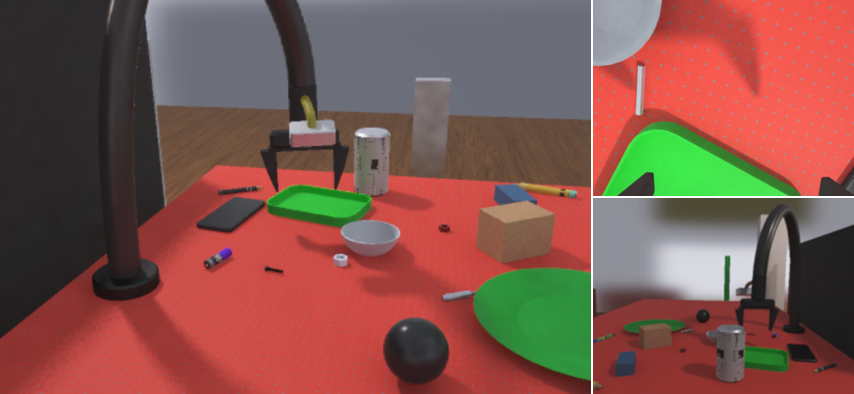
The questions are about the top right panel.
How much lateral travel brings the tool tip in line with the driver bit? Tell me briefly.
=> About 73 mm left.
What is the remaining forward travel for the fingers to reach the driver bit? Tell me briefly.
=> I'd say 61 mm.
